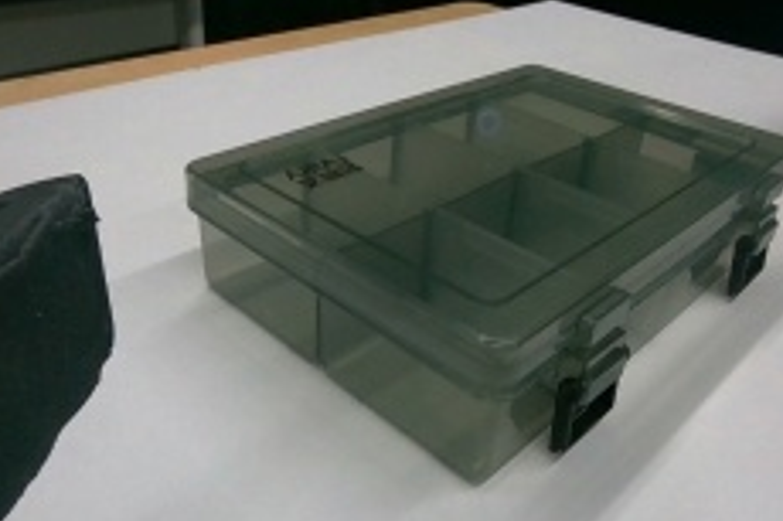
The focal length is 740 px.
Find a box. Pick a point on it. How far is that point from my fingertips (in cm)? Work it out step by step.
Where the fingertips would meet: pixel (484, 248), depth ≈ 11.2 cm
Box: pixel (498, 250), depth ≈ 21.9 cm
Ahead = object depth − fingertip depth = 21.9 − 11.2 = 10.7 cm
Right of the fingertips ≈ 1.4 cm
Down from the fingertips ≈ 0.2 cm
Distance = √(ahead² + right² + down²) = √(10.7² + 1.4² + 0.2²) = 10.8 cm
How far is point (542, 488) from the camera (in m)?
0.196
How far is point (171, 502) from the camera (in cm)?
18.2
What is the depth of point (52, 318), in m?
0.079
